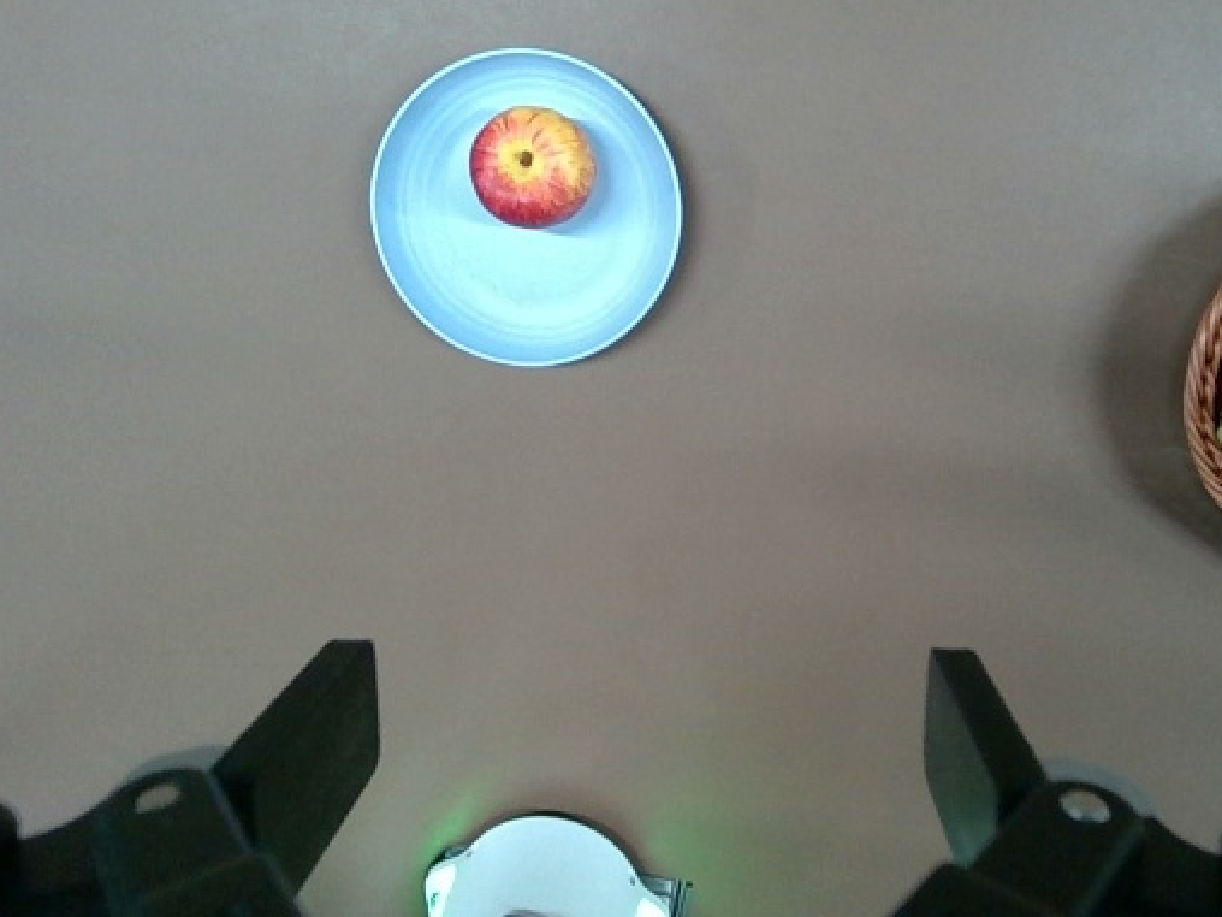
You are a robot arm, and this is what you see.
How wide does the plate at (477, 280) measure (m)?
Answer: about 0.20m
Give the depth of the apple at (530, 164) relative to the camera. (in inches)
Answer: about 21in
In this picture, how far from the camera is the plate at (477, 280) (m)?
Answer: about 0.61m
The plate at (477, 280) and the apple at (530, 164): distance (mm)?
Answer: about 104mm
